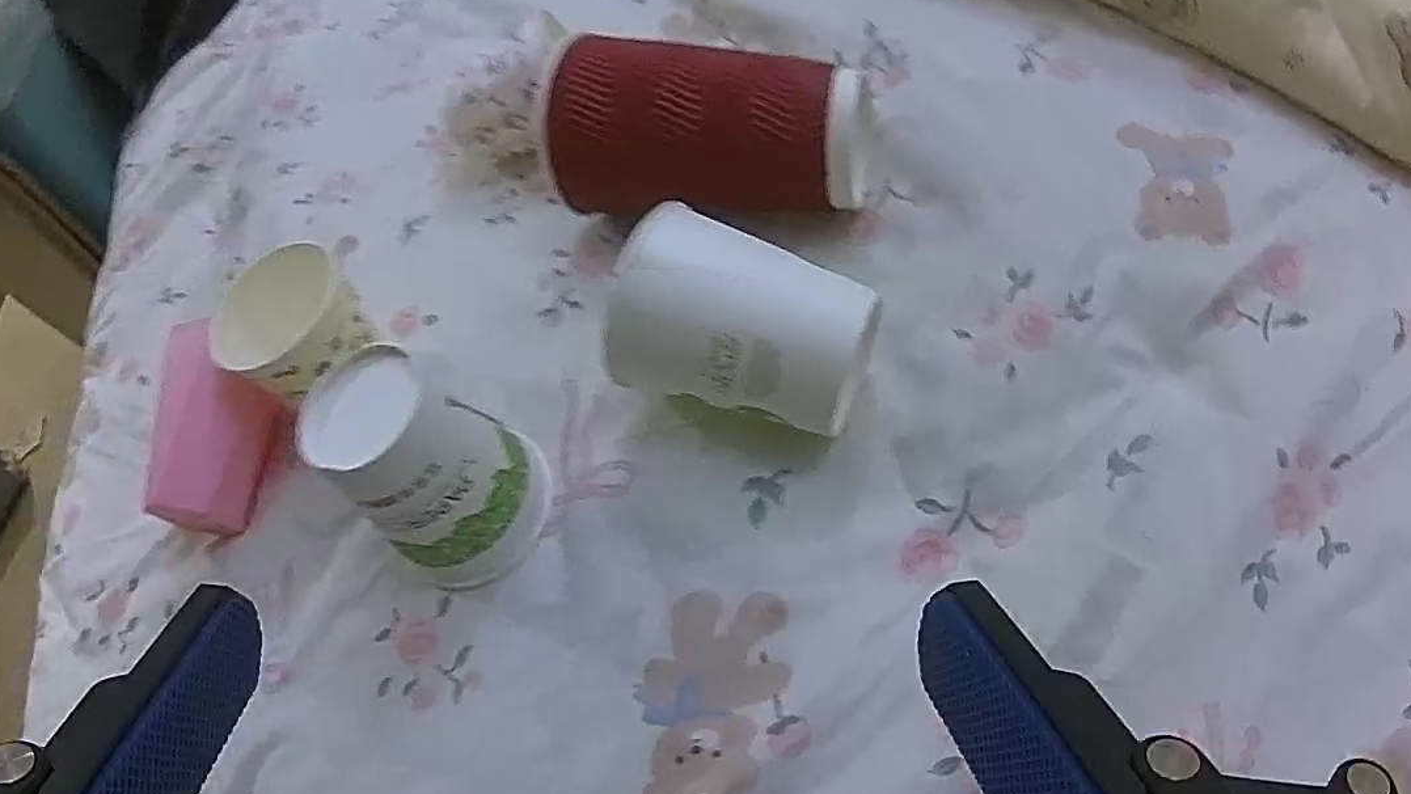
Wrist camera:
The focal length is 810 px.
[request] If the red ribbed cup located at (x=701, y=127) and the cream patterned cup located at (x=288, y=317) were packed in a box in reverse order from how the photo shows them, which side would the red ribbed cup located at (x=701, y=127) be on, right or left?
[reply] left
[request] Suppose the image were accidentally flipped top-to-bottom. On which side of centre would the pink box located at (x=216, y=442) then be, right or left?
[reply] left
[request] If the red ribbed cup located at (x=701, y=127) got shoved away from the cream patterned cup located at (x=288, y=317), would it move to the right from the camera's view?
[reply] yes
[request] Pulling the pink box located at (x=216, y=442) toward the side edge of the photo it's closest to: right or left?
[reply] left
